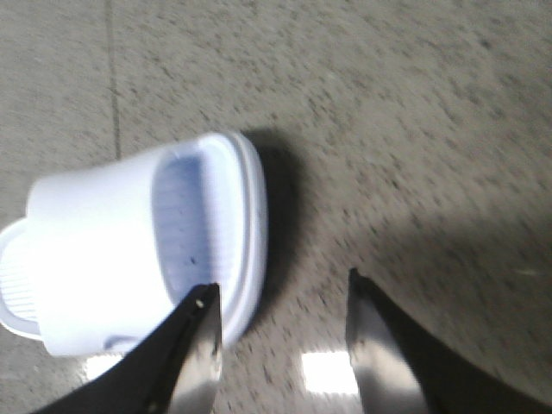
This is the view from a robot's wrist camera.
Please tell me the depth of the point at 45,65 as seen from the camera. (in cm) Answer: 34.4 cm
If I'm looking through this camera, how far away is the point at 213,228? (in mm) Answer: 197 mm
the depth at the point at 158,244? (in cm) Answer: 18.6 cm
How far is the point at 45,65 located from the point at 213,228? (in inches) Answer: 9.7 in
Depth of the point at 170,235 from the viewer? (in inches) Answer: 7.5 in
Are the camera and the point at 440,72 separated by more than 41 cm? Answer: no
